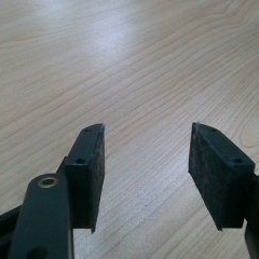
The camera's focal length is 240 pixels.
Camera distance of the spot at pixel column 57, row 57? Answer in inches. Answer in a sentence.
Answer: The range from the camera to the spot at pixel column 57, row 57 is 9.1 inches.
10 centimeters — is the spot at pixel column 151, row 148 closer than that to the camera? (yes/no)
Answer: No
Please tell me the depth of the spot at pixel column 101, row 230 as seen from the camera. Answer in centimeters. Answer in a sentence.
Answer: The range from the camera to the spot at pixel column 101, row 230 is 14.0 centimeters.
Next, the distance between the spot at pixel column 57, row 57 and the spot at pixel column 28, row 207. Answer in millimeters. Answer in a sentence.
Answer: The vector from the spot at pixel column 57, row 57 to the spot at pixel column 28, row 207 has a length of 198 millimeters.
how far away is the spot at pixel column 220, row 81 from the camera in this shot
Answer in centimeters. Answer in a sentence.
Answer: Measured from the camera, the spot at pixel column 220, row 81 is 21.6 centimeters away.
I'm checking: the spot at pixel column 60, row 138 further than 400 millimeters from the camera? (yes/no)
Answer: No
